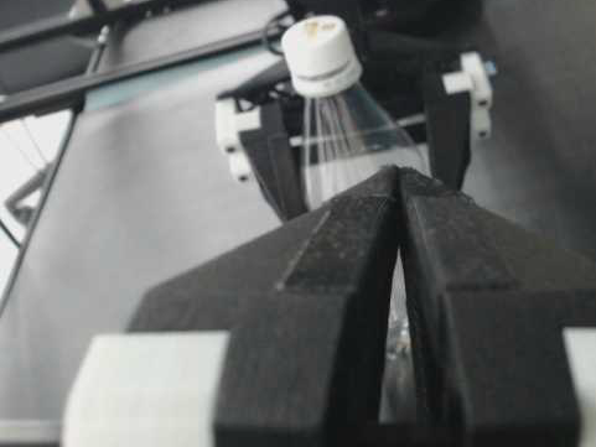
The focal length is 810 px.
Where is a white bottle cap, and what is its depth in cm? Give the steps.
Location: (320, 56)
Opposite edges: (308, 19), (332, 93)
Span in the image = √((332 - 308)² + (93 - 19)²) = 78 px
Real span ≈ 3.6 cm
Depth = focal length × real span / span in the image = 810 × 3.6 / 78 = 37.4 cm
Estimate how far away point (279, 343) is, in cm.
7.9
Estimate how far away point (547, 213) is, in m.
0.51
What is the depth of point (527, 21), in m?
0.74
